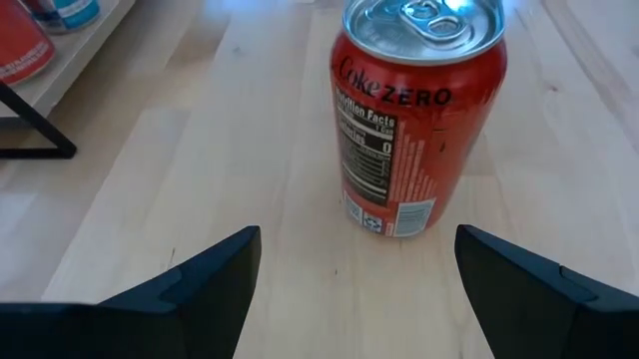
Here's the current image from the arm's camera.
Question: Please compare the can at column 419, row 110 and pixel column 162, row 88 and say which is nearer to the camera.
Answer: The can at column 419, row 110.

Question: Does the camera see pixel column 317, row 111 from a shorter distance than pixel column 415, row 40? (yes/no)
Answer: No.

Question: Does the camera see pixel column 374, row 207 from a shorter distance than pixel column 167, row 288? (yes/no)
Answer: No.

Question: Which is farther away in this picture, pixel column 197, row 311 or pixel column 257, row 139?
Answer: Pixel column 257, row 139.

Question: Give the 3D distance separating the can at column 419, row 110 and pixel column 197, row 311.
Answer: 8.9 cm.

